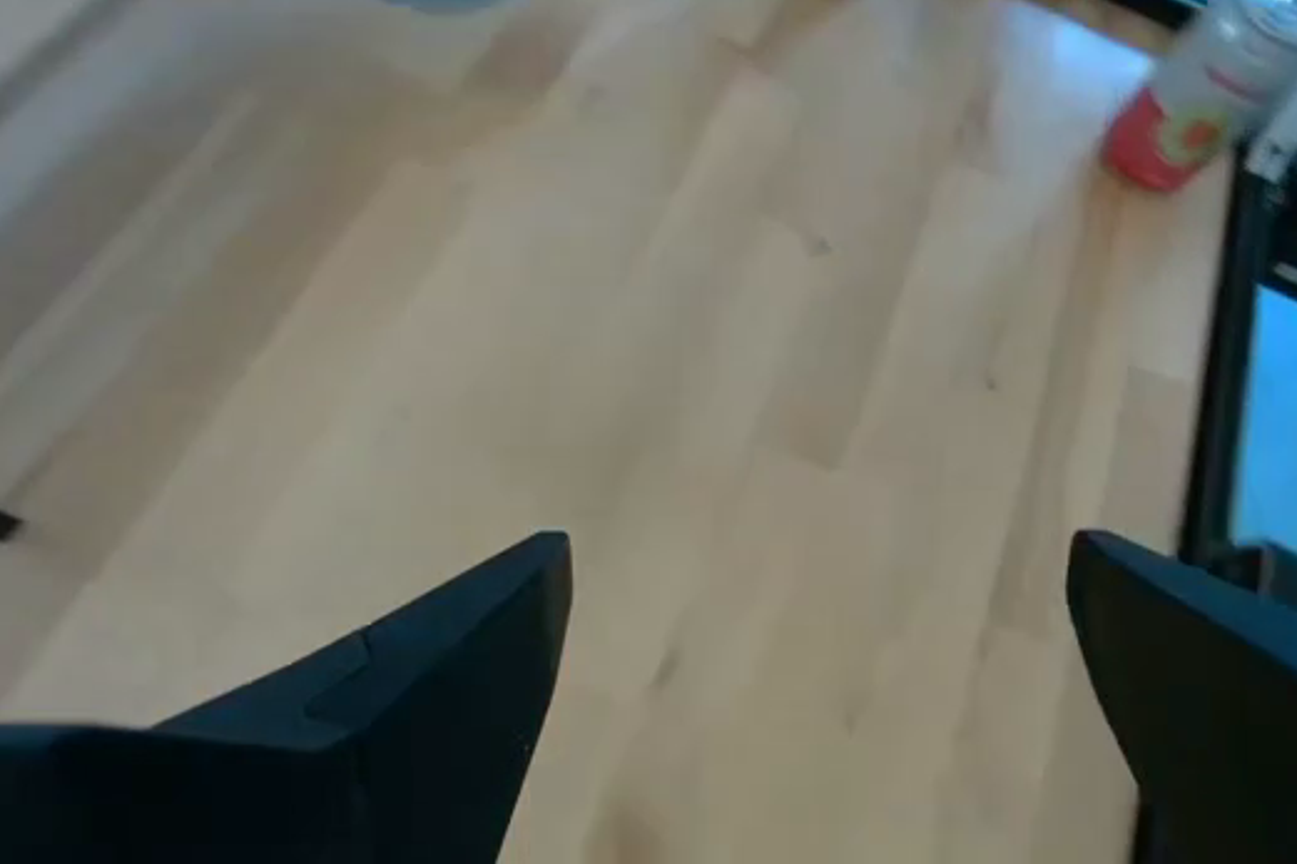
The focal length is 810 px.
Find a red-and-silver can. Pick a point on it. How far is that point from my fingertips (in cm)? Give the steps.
Where the fingertips would meet: pixel (811, 565), depth: about 11.0 cm
Red-and-silver can: pixel (1240, 53), depth: about 43.0 cm
Forward = object depth - fingertip depth = 43.0 - 11.0 = 32.0 cm
Right of the fingertips: about 26.2 cm
Down from the fingertips: about -21.9 cm
Distance = sqrt(forward^2 + right^2 + down^2) = sqrt(32.0^2 + 26.2^2 + (-21.9)^2) = 46.8 cm
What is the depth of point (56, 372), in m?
0.367
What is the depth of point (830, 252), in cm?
46.6
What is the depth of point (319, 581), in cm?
35.5
